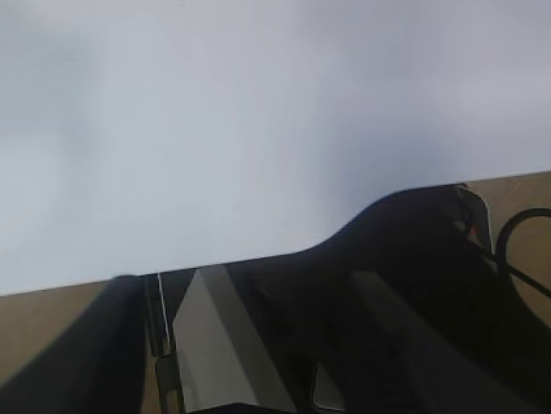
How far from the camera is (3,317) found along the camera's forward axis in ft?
3.174

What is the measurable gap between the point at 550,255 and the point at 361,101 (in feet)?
3.375

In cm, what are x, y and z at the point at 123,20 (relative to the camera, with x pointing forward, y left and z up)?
(28.5, 7.0, 8.6)

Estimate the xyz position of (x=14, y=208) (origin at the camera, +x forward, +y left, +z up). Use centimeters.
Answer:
(28.9, 12.0, -0.1)

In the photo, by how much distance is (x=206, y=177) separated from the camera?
12.13 inches

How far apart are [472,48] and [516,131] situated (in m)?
0.050

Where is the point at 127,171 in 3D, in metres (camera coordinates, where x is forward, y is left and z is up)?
(0.298, 0.070, 0.017)

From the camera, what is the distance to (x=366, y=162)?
32.6 cm

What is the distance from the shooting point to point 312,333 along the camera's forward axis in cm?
68.3

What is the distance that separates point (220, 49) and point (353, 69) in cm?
6.8

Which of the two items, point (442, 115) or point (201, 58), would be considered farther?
point (442, 115)

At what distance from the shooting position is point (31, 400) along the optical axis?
0.078 m

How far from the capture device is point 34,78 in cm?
28.0

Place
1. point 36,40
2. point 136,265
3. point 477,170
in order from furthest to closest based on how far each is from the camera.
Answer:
point 477,170 → point 136,265 → point 36,40

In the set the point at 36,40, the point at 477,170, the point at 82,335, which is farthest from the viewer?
the point at 477,170

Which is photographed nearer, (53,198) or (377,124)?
(53,198)

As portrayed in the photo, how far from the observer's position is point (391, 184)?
33.2 cm

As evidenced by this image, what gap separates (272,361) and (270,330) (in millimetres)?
51

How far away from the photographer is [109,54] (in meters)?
0.286

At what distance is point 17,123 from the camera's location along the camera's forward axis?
0.282 metres

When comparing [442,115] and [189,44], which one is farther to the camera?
[442,115]

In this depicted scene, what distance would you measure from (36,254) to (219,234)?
0.284 feet

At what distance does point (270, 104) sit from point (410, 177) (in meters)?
0.083
